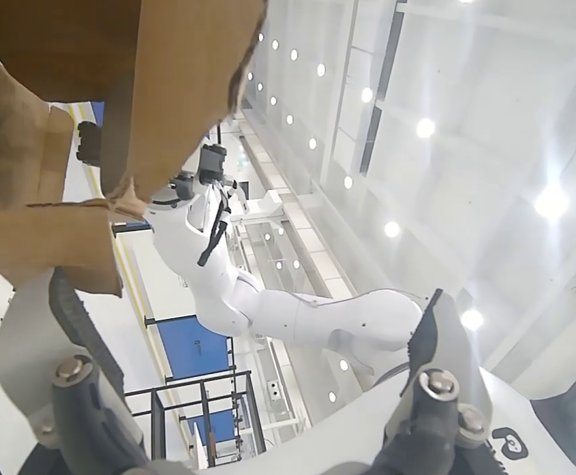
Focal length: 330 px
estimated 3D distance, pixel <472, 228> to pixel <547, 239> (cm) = 83
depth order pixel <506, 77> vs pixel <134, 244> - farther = pixel <506, 77>
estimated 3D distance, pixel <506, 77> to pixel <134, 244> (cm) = 468
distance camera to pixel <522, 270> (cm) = 422
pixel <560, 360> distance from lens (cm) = 386
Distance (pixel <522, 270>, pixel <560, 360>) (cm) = 116
